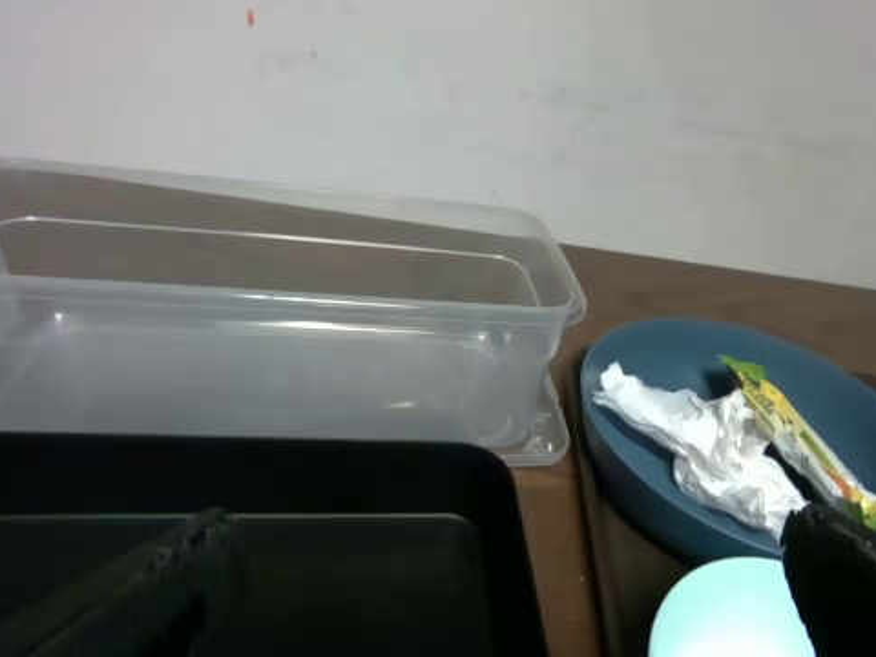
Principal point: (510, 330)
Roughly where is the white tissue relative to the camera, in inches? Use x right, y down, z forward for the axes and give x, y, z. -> (4.6, 3.1, 12.5)
